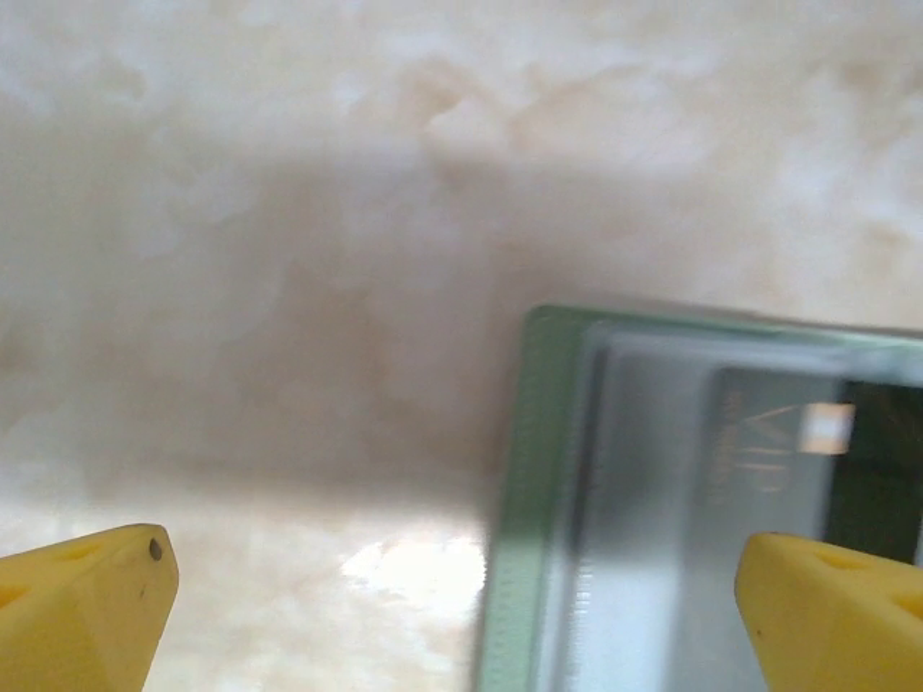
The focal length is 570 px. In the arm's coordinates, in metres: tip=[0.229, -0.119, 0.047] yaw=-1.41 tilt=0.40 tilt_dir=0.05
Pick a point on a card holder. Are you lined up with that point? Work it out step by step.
Card holder: at (649, 476)
Going straight down, the gripper lands at: (448, 488)
Error right in the picture ≈ 0.043 m
Error up in the picture ≈ 0.006 m
Picture right, in the arm's axes = (cos(yaw), sin(yaw)) = (cos(-1.41), sin(-1.41)) = (0.160, -0.987)
Picture up, in the arm's axes = (-sin(yaw), cos(yaw)) = (0.987, 0.160)
Move = error right × picture right + error up × picture up = 0.043 × (0.160, -0.987) + 0.006 × (0.987, 0.160) = (0.013, -0.041) m
Target = tip + move = (0.229, -0.119) + (0.013, -0.041) = (0.242, -0.160) m
Distance to move = √(0.013² + (-0.041)²) = 0.043 m
Lined up (within 0.02 m)? 0.043 ≥ 0.02, so no
